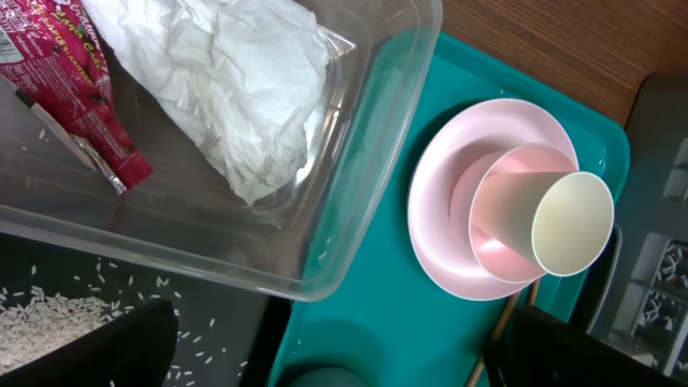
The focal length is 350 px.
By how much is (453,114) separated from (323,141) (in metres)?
0.123

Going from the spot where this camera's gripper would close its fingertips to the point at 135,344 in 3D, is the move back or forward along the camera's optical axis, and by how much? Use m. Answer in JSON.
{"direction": "back", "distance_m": 0.018}

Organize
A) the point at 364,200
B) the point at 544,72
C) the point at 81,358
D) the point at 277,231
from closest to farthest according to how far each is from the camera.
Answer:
the point at 81,358
the point at 364,200
the point at 277,231
the point at 544,72

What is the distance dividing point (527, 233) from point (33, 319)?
35.0 cm

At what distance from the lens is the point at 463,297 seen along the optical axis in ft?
1.062

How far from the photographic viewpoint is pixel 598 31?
0.347m

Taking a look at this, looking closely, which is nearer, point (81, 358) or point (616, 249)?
point (81, 358)

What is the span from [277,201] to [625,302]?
0.351m

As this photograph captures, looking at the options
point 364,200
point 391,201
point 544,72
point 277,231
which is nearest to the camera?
point 364,200

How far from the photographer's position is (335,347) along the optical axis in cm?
31.7

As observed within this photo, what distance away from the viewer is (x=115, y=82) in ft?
0.767

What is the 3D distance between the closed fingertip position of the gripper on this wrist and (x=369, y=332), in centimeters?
25.0

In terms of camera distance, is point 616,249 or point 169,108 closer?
point 169,108

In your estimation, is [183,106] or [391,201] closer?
[183,106]

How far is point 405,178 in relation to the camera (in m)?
0.310

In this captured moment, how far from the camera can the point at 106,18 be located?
193 mm

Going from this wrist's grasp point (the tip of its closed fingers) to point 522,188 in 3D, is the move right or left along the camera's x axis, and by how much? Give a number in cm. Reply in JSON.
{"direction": "right", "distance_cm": 13.0}

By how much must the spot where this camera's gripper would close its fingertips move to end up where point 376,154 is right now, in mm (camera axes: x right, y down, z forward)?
(19, -56, 102)

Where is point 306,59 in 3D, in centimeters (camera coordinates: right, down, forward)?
(-2.7, -9.4, 24.3)

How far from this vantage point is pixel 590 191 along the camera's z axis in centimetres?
25.1

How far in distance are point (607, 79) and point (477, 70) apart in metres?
0.165

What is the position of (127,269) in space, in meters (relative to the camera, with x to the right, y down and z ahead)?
(-0.161, 0.055, 0.256)

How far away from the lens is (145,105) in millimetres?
241

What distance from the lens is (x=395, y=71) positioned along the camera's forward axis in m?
0.211

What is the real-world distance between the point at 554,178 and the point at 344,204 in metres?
0.149

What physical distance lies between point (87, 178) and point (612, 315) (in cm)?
48.0

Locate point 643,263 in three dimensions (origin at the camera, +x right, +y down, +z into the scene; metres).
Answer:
(0.289, 0.067, 0.335)
